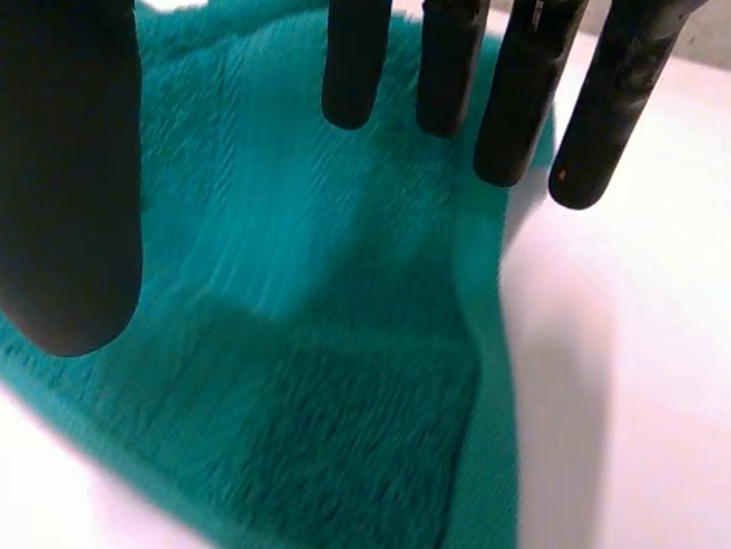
(1) Between the surface at 730,22 and the surface at 694,116, how far is it? [centimeters] Reply in plain English.
Solution: Measured point to point, the surface at 694,116 and the surface at 730,22 are 23.0 centimetres apart.
(2) Between the surface at 711,95 and the surface at 685,364, how far is it? [centimeters] Reply in plain English.
Solution: Measured point to point, the surface at 685,364 and the surface at 711,95 are 38.5 centimetres apart.
(3) Between the surface at 725,87 and the surface at 730,303, how far is it? [centimeters] Reply in plain English.
Solution: Measured point to point, the surface at 730,303 and the surface at 725,87 are 39.7 centimetres apart.
